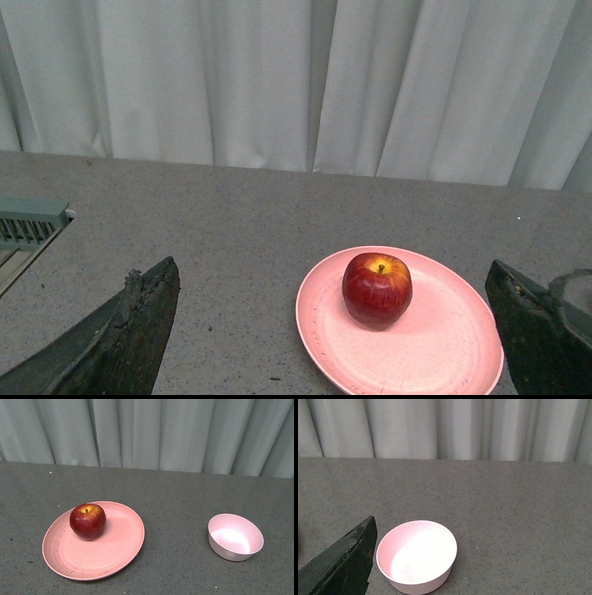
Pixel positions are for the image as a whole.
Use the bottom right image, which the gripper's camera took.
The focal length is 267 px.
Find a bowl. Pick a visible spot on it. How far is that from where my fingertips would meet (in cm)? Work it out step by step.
Where the fingertips would meet: at (479, 522), depth ≈ 10.0 cm
Bowl: at (417, 556), depth ≈ 44.8 cm
Forward = object depth - fingertip depth = 44.8 - 10.0 = 34.8 cm
Right of the fingertips ≈ -7.8 cm
Down from the fingertips ≈ 13.5 cm
Straight-line distance = √(forward² + right² + down²) = √(34.8² + (-7.8)² + 13.5²) = 38.1 cm
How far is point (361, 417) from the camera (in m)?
0.67
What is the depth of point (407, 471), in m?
0.67
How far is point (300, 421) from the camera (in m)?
0.67
